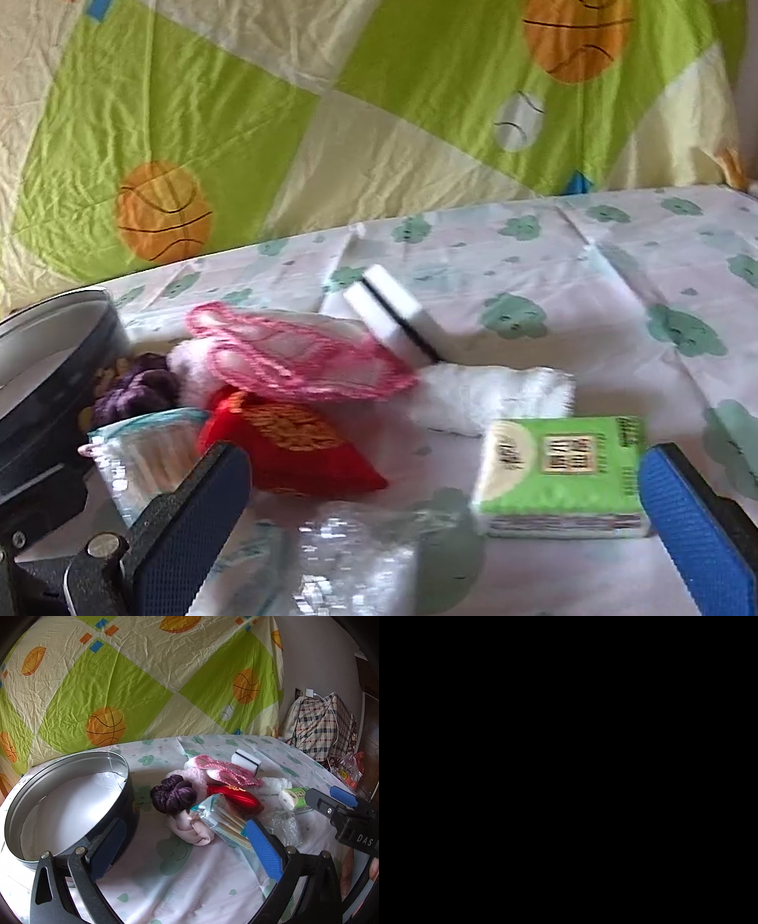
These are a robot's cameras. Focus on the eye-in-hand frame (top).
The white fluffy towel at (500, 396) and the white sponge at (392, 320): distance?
around 2.6 in
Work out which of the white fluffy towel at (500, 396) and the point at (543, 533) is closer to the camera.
the point at (543, 533)
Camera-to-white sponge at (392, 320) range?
around 9.3 in
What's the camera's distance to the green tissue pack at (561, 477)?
around 6.2 in
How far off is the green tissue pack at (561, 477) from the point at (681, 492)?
around 3.3 in
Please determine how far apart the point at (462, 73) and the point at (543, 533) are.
around 18.6 in
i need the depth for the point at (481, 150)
around 20.2 in
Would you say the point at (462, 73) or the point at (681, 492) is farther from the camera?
the point at (462, 73)
